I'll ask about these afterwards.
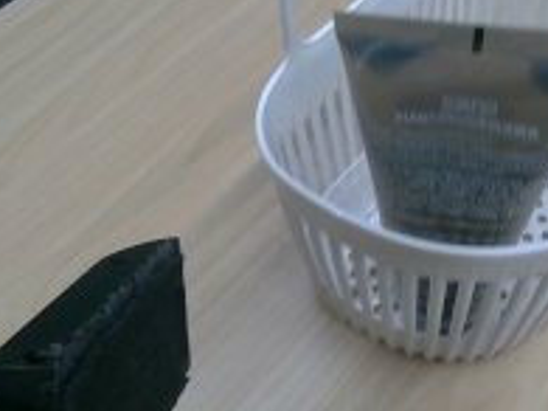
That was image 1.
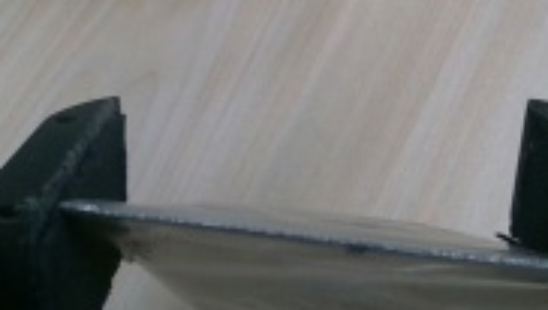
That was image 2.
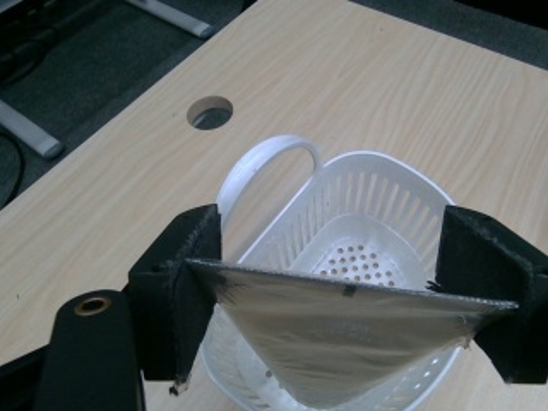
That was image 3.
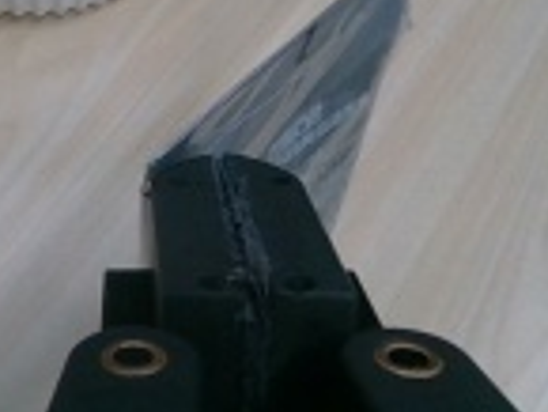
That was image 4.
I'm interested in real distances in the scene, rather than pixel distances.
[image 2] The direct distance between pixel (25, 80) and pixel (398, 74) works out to 131 mm.
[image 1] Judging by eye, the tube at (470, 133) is 148 mm from the camera.
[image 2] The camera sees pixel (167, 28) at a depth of 231 mm.
